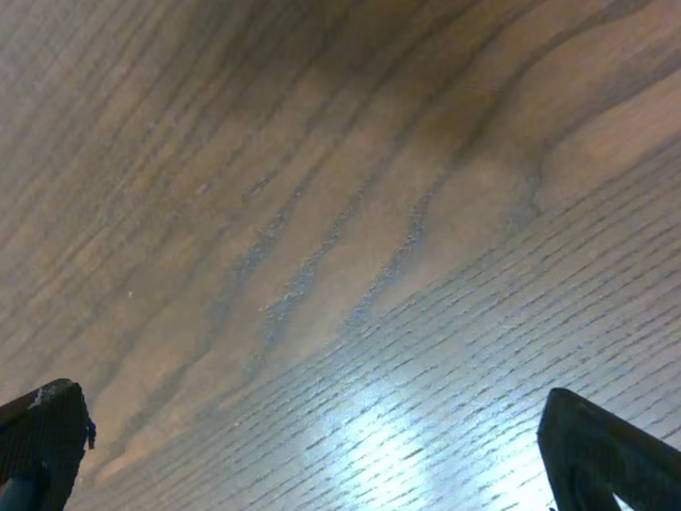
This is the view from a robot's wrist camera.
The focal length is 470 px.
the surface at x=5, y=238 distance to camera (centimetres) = 19.6
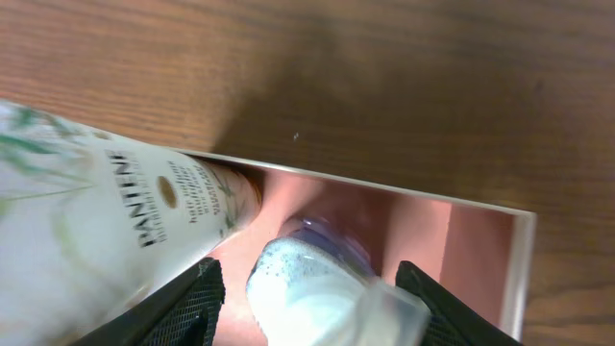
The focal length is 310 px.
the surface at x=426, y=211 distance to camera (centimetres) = 22.9
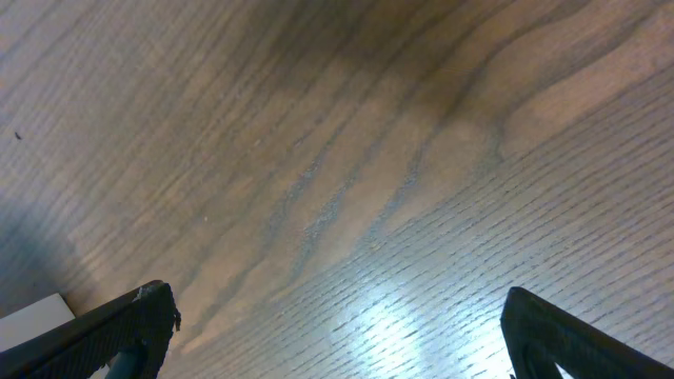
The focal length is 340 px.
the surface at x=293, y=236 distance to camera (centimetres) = 18.4
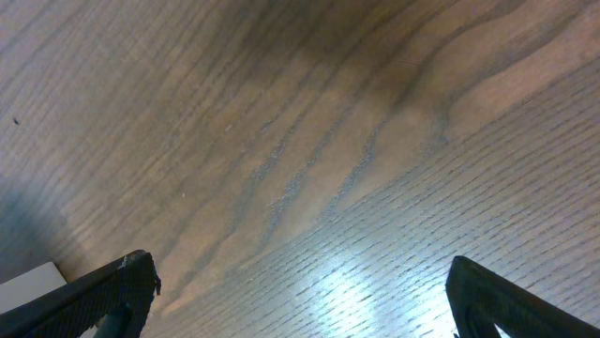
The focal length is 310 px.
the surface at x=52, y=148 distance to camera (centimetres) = 21.5
